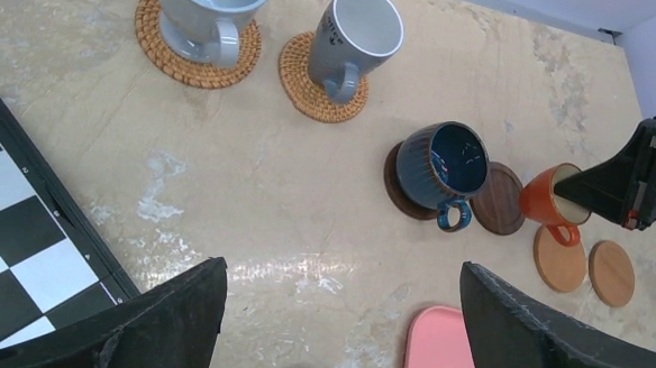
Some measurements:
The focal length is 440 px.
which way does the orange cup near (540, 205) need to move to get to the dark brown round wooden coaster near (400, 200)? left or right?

left

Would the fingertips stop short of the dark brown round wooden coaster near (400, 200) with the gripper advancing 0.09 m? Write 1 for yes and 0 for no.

1

